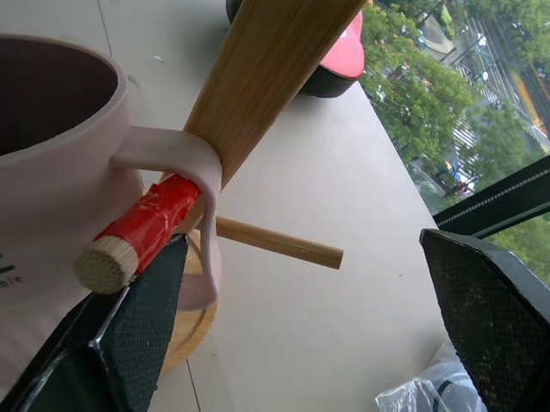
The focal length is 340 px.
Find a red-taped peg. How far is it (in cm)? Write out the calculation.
Location: (145, 231)
Edges: (121, 216), (157, 253)
Apparent size = sqrt((157 - 121)^2 + (253 - 216)^2) = 52 px
Physical size ≈ 1.0 cm
Depth = focal length * physical size / apparent size = 340 * 1.0 / 52 = 6.5 cm
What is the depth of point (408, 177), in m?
0.51
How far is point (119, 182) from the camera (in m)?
0.10
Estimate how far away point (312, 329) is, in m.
0.26
